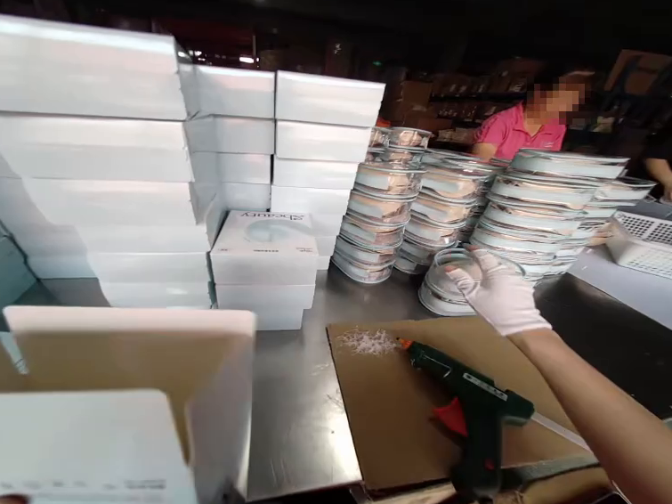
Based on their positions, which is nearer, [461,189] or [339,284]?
[461,189]

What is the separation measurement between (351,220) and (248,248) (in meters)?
0.254

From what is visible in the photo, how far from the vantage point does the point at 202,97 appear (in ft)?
1.084

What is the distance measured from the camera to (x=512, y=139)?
3.827 feet

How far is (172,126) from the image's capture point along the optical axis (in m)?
0.216

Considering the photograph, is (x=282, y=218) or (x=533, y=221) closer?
(x=282, y=218)

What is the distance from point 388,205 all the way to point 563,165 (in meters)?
0.292

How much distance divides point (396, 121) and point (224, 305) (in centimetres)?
602.3

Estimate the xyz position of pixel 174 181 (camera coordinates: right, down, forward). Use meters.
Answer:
(-0.150, -0.087, 0.251)

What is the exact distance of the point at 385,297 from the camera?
67.8cm

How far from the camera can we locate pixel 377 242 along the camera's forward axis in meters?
0.558

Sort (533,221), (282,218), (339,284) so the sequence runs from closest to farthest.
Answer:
(282,218)
(533,221)
(339,284)

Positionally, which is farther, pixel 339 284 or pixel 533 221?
pixel 339 284

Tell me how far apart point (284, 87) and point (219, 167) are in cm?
17.7

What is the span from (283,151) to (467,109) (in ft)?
19.381

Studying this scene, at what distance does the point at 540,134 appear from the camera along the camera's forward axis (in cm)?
119.2

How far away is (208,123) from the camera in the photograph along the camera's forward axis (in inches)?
14.33

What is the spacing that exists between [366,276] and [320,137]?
38.1cm

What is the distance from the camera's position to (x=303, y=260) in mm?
379

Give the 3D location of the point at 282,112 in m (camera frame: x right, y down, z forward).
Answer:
(-0.072, -0.244, 0.357)

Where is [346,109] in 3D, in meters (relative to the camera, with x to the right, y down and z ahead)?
(0.013, -0.250, 0.362)

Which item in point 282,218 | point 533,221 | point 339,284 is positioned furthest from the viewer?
point 339,284

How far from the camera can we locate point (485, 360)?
443 millimetres
